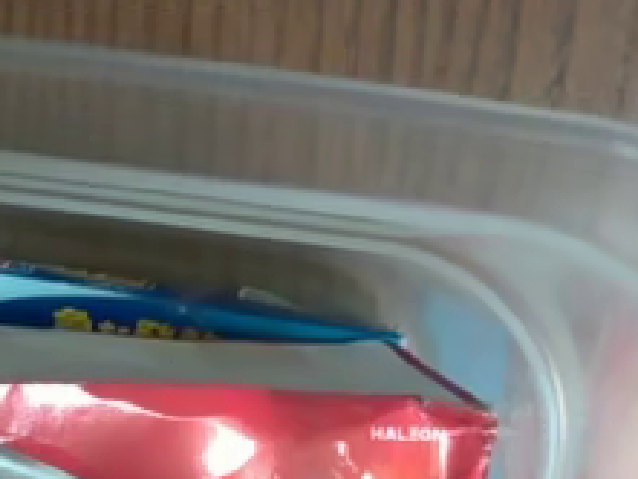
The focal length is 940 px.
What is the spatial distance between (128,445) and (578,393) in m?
0.09

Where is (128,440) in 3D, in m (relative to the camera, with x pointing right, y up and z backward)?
(-0.021, -0.022, -0.101)

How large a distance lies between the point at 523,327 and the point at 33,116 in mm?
88

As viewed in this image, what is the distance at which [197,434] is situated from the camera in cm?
10.4

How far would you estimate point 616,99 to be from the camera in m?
0.16

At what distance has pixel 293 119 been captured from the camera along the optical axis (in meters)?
0.16

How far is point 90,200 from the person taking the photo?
0.16m

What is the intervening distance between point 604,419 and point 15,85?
111mm

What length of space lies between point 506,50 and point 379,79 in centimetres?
2.0

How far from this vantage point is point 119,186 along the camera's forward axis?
0.16 meters

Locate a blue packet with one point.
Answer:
(1, 278)

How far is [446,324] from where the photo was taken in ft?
0.53

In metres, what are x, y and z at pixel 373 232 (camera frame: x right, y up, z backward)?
(0.008, 0.001, -0.161)

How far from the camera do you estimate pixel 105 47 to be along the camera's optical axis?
15.8 centimetres

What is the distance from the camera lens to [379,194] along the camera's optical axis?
0.526 feet
